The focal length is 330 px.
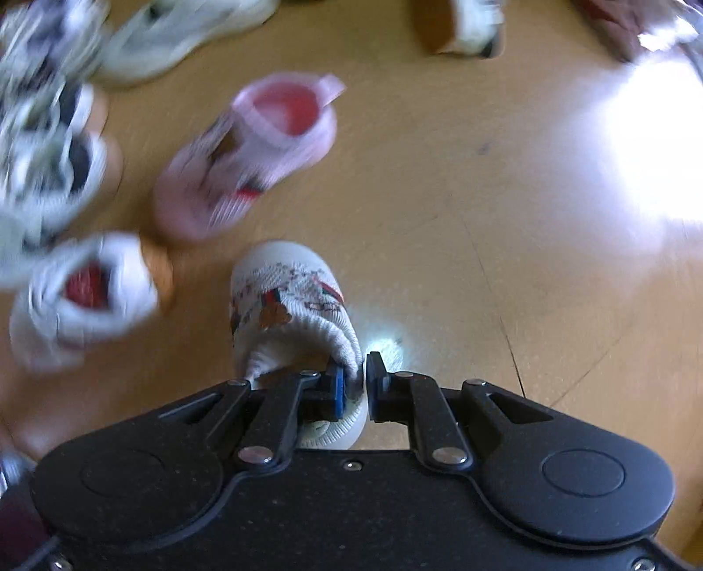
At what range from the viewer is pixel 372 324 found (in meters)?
0.21

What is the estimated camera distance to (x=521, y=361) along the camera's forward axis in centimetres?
23.6

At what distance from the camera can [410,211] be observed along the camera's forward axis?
220 mm

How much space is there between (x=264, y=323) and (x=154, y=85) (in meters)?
0.22

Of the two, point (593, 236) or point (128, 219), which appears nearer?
point (128, 219)

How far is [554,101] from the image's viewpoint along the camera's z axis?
9.93 inches

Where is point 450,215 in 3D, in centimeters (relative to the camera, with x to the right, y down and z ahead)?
(6.9, -5.1, 22.5)

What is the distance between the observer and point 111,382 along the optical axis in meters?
0.18

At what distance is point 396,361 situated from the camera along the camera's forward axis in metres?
0.22

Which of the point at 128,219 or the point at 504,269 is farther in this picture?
the point at 504,269

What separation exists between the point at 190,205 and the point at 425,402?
0.15m

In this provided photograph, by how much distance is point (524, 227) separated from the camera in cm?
23.8

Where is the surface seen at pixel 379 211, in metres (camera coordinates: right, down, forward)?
(0.017, -0.050, 0.216)

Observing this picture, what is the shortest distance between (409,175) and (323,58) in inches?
4.64

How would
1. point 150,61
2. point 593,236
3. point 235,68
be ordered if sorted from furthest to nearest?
point 593,236
point 235,68
point 150,61

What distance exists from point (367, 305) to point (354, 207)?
65 millimetres

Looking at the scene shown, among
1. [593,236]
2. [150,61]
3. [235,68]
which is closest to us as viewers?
[150,61]

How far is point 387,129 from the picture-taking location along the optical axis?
21.8 centimetres

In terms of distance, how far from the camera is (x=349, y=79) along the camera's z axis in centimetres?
21.4

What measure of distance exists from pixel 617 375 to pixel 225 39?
496 mm

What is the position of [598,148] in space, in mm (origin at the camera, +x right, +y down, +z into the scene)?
(270, -153, 263)

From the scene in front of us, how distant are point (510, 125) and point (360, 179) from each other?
0.496 feet
